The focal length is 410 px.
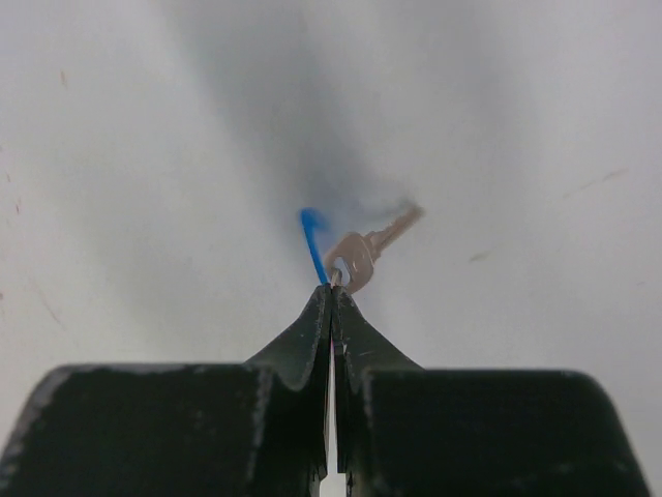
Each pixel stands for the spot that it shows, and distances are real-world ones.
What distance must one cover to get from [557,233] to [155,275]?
0.199 m

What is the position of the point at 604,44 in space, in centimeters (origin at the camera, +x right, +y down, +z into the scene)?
(10.5, -8.1, 15.7)

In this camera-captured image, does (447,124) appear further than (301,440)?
Yes

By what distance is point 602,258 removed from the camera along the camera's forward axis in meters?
0.177

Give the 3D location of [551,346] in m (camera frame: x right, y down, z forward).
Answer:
(0.103, 0.045, 0.191)

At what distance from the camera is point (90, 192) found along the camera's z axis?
209 mm

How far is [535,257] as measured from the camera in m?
0.182

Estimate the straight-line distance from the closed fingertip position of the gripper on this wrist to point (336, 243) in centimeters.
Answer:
5.0

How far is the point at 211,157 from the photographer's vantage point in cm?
19.4

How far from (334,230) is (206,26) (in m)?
0.108

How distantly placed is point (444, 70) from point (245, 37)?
0.288 ft

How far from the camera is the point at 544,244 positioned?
0.180 m

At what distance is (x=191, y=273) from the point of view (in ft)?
0.693

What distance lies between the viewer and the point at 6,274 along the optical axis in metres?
0.230

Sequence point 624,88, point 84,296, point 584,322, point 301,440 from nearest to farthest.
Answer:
point 301,440 < point 624,88 < point 584,322 < point 84,296

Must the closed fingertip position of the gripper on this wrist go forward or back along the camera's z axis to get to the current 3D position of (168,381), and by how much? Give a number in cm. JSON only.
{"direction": "back", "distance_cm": 11.6}

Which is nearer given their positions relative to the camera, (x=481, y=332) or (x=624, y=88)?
(x=624, y=88)

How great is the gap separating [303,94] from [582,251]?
14.2cm

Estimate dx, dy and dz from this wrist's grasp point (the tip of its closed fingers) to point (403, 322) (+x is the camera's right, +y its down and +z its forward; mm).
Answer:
(35, 18, 50)

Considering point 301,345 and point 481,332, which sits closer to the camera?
point 301,345

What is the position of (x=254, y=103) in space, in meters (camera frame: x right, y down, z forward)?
(-0.037, -0.067, 0.184)

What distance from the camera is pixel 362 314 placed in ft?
0.663

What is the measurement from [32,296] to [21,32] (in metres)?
0.139

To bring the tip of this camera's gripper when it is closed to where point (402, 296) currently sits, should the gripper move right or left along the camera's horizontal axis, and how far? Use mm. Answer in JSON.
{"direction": "right", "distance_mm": 34}

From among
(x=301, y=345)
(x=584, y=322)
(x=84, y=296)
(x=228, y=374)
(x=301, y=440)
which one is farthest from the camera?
(x=84, y=296)

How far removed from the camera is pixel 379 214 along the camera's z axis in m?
0.188

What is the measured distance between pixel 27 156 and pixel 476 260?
0.767ft
